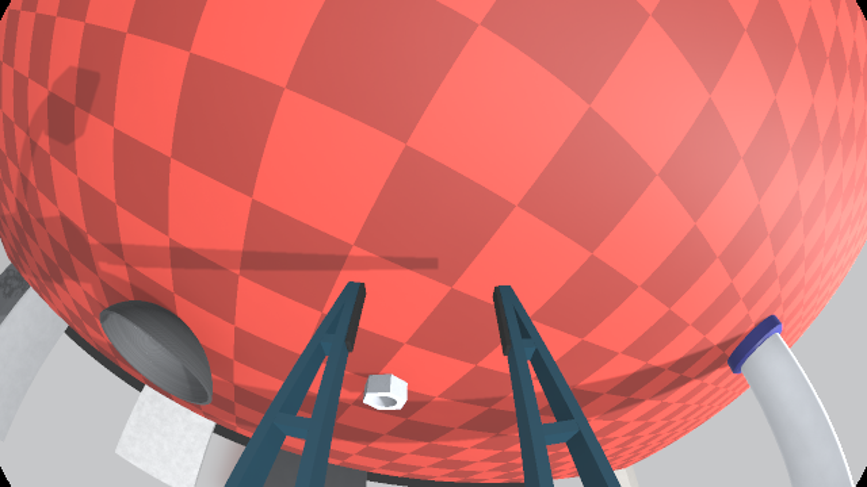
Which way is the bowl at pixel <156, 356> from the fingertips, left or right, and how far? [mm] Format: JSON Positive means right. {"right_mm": -223}
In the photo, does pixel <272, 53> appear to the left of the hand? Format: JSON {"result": true}
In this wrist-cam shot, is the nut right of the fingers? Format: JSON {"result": false}
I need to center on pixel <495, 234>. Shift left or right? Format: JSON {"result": "right"}
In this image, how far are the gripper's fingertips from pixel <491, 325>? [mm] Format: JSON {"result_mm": 55}
